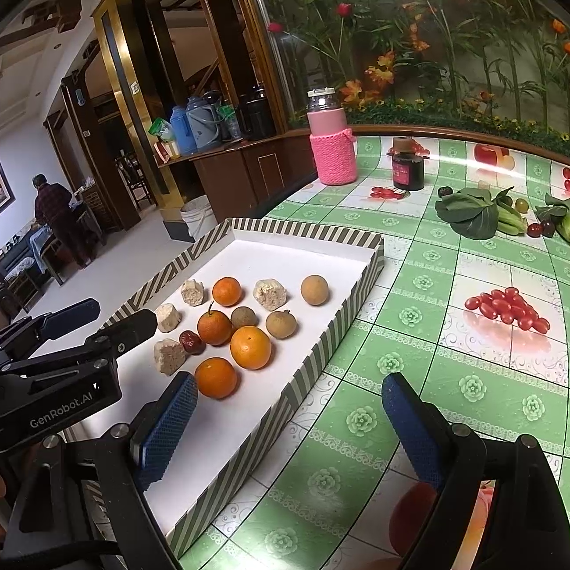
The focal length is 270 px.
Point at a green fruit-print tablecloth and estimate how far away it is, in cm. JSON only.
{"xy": [479, 351], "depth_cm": 17.5}
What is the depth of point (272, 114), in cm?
119.1
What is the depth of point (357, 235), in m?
0.266
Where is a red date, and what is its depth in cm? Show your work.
Pixel: (192, 342)
Opposite edges: (182, 331), (200, 354)
Size in the image = sqrt((200 - 182)^2 + (354 - 331)^2) = 29 px
True size ≈ 2.7 cm
Depth = focal length * true size / size in the image = 270 * 2.7 / 29 = 25.1 cm
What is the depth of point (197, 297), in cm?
28.6
